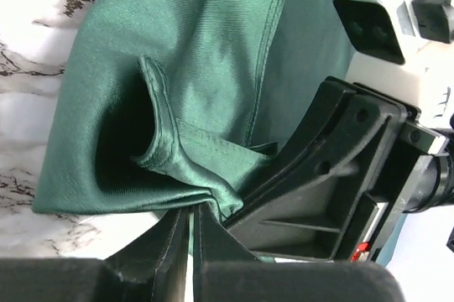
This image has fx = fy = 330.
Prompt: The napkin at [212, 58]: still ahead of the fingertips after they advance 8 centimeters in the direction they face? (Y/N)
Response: N

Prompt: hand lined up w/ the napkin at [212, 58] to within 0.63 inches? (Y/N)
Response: N

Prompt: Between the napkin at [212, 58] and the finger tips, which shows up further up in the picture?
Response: the napkin at [212, 58]

